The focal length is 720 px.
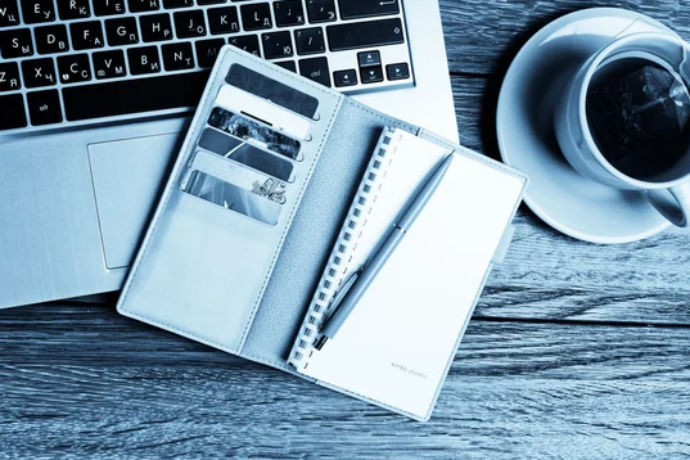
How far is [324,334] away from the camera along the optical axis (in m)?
0.51

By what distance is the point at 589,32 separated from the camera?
55 cm

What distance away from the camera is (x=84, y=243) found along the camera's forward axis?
1.66 feet

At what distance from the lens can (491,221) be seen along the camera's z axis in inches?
20.9

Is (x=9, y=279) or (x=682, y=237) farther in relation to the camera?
(x=682, y=237)

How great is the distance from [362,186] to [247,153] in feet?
0.28

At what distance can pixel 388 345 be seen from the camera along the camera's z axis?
53 centimetres

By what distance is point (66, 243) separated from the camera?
0.50 meters

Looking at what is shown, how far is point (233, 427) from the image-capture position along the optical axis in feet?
1.83

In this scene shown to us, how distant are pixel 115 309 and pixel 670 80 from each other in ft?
1.45

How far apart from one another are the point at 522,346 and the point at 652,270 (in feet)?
0.41

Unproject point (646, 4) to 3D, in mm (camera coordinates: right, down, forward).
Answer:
(249, -186, 590)

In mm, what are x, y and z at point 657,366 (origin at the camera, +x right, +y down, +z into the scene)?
(260, 114, 594)

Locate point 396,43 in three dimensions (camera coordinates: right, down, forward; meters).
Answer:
(0.04, -0.14, 0.52)

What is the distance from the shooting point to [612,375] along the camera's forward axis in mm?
591

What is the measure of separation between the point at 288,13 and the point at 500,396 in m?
0.34

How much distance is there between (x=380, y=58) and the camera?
0.52m

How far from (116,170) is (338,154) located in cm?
16

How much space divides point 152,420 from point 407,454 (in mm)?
201
